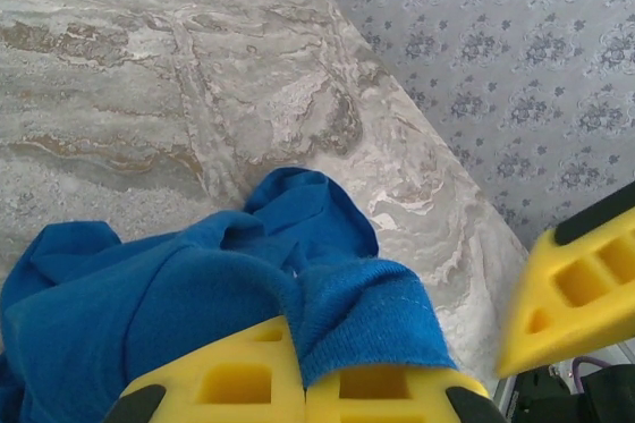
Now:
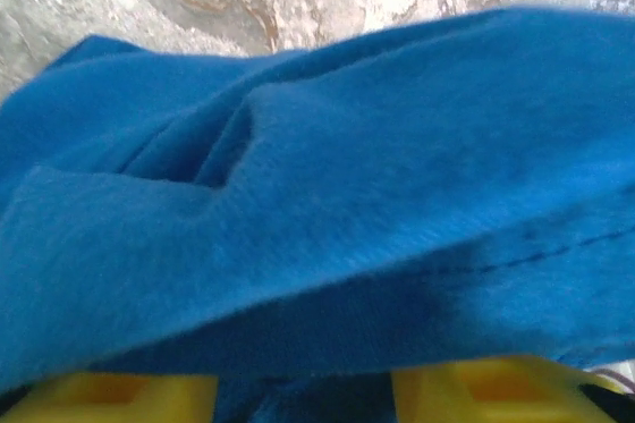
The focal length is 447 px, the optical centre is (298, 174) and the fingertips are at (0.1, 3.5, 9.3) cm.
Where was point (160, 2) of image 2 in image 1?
[97, 178]
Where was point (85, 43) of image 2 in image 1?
[44, 234]
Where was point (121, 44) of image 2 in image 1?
[73, 225]
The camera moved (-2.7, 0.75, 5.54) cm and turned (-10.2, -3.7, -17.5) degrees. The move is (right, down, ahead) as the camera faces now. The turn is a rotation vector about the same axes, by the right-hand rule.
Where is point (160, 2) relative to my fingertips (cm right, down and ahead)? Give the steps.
Same point in image 1: (97, 178)
Lens distortion: small
Corrected for the turn = (97, 178) rotated by (10.2, 3.7, 17.5) degrees = (146, 43)
Parallax in y = 43 - 2 = 41 px
Pixels from centre = 43 - 174 = -131 px
Depth = (focal length · move down - pixels from centre · move ahead) / parallax = (447 · 0.75 - (-131) · 5.54) / 41 = (335.25 - (-725.74)) / 41 = 1060.99 / 41 = 25.9 cm
Right of the camera = (x - centre x) · depth / focal length = (160 - 298) · 25.9 / 447 = -8.0 cm
Down from the camera = (y - centre y) · depth / focal length = (2 - 174) · 25.9 / 447 = -10.0 cm
From the fingertips = (right, down, depth) - fingertips = (-8.0, -10.0, 25.9) - (0.1, 3.5, 9.3) = (-8.1, -13.5, 16.6) cm
Between the fingers? no
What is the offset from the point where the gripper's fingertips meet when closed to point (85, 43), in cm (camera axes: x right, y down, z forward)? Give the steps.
Same point in image 1: (44, 234)
Lens distortion: small
Corrected for the turn = (44, 234) rotated by (10.2, 3.7, 17.5) degrees = (85, 82)
Parallax in y = 82 - 43 = 39 px
Pixels from centre = 82 - 174 = -92 px
Depth = (focal length · move down - pixels from centre · move ahead) / parallax = (447 · 0.75 - (-92) · 5.54) / 39 = (335.25 - (-509.68)) / 39 = 844.93 / 39 = 21.7 cm
Right of the camera = (x - centre x) · depth / focal length = (85 - 298) · 21.7 / 447 = -10.3 cm
Down from the camera = (y - centre y) · depth / focal length = (43 - 174) · 21.7 / 447 = -6.4 cm
From the fingertips = (right, down, depth) - fingertips = (-10.3, -6.4, 21.7) - (0.1, 3.5, 9.3) = (-10.4, -9.9, 12.4) cm
Between the fingers? no
